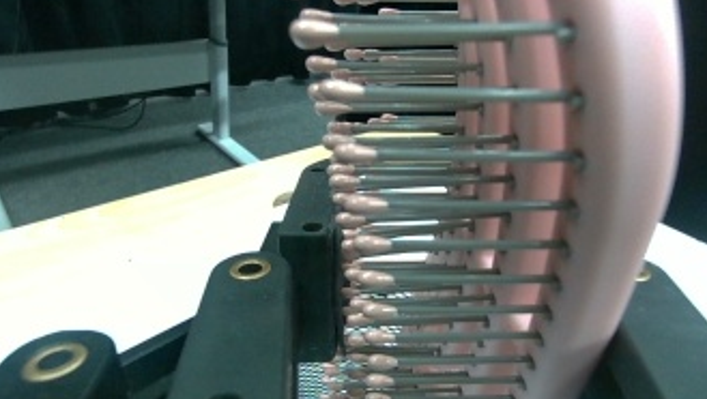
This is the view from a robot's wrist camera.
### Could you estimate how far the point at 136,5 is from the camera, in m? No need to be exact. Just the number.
1.56

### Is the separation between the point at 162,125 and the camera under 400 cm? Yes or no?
yes

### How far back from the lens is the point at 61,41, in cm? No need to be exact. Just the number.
148

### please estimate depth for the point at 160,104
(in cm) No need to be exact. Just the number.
211

